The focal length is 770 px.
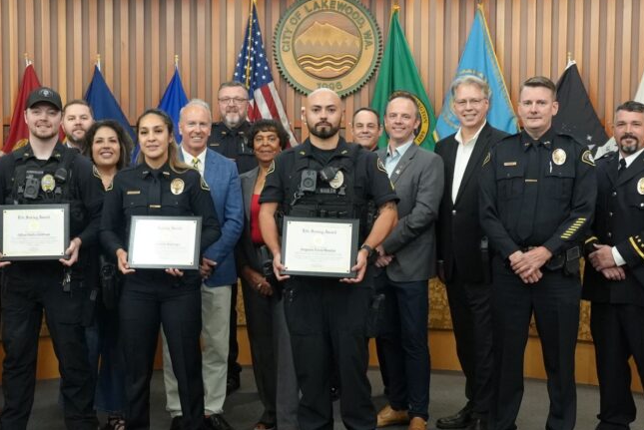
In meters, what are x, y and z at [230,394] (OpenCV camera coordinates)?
(-0.61, 1.19, 5.03)

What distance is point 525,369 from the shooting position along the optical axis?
5.46 metres

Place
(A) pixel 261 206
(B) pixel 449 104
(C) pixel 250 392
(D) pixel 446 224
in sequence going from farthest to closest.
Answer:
1. (B) pixel 449 104
2. (C) pixel 250 392
3. (D) pixel 446 224
4. (A) pixel 261 206

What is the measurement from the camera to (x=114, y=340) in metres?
4.23

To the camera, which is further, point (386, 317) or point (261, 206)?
point (386, 317)

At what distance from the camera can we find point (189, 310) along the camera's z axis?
358cm

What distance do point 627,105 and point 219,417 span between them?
2669 mm

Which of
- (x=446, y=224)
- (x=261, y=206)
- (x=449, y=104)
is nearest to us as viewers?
(x=261, y=206)

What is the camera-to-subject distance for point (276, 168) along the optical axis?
3491mm

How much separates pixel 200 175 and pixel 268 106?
343 centimetres

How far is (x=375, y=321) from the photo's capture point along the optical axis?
3.38 metres

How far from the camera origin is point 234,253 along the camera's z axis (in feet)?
13.8

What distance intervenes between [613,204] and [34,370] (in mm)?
2994

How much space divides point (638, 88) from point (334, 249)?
15.1 ft

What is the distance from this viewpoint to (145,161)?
11.9 ft

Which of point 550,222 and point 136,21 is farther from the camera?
point 136,21

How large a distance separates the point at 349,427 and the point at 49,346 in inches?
108

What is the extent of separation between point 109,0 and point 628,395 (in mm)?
5601

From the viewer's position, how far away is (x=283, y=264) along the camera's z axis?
130 inches

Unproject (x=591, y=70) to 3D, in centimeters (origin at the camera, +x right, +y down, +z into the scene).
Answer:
(241, -129, 701)

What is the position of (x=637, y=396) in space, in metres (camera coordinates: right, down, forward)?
(2.06, 1.19, 5.02)

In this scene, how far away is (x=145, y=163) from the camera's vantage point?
363 cm

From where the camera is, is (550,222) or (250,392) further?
(250,392)
